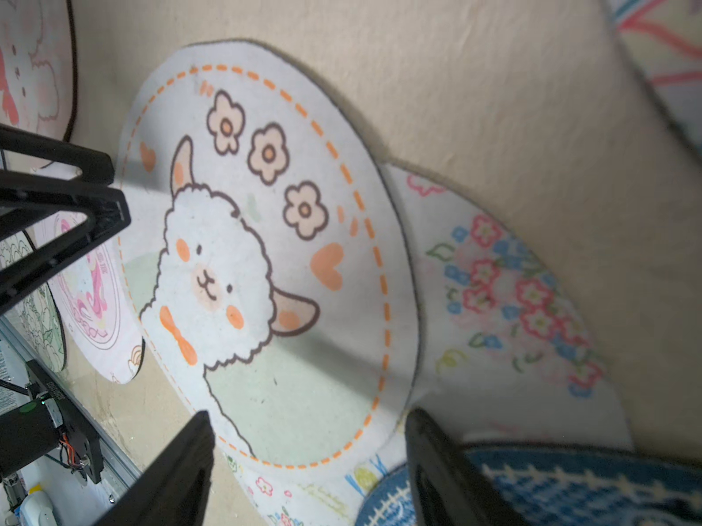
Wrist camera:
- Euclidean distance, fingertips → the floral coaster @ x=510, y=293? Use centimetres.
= 6.9
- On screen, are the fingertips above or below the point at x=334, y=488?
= above
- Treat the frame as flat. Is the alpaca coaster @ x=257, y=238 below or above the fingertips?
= above
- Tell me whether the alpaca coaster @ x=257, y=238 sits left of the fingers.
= yep
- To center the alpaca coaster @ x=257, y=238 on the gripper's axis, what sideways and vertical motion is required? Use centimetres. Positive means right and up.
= [-2.2, 4.3]
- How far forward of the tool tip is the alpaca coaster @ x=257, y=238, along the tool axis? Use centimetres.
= 4.9
